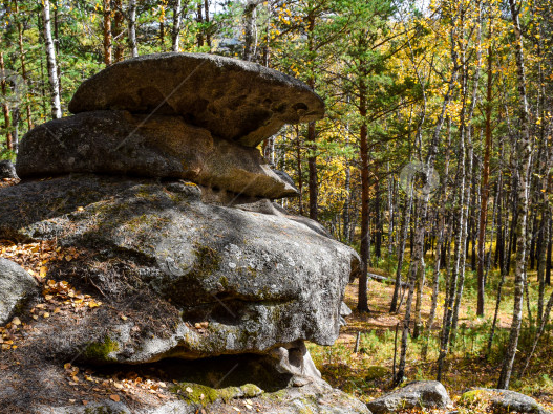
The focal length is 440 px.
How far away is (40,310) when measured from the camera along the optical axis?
17.8ft

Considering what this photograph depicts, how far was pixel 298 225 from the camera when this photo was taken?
29.3ft

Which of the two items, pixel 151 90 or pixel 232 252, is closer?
pixel 232 252

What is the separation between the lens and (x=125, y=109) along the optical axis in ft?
27.0

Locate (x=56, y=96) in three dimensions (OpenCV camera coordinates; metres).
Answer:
(-5.51, -2.75, 10.29)

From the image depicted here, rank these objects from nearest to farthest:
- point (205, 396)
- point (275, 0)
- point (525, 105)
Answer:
point (205, 396), point (525, 105), point (275, 0)

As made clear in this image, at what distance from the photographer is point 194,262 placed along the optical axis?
638 centimetres

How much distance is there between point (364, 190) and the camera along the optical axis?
55.5ft

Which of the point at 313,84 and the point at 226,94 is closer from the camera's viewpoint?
the point at 226,94

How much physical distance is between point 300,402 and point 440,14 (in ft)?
34.4

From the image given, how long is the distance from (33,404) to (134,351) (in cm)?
131

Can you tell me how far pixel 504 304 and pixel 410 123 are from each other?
1253cm

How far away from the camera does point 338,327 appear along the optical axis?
8034 millimetres

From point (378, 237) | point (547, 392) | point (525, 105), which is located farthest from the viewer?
point (378, 237)

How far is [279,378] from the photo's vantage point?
726cm

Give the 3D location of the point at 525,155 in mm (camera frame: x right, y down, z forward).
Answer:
(5219, -1105, 9742)

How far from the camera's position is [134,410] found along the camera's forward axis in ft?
16.5

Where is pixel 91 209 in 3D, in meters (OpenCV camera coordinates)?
(-3.03, 0.03, 6.86)

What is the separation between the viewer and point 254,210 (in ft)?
31.8

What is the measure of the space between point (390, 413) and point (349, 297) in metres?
11.8

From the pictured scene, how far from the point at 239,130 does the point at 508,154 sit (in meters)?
25.4

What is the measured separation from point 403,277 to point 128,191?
23986mm

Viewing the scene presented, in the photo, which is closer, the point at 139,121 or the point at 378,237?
the point at 139,121
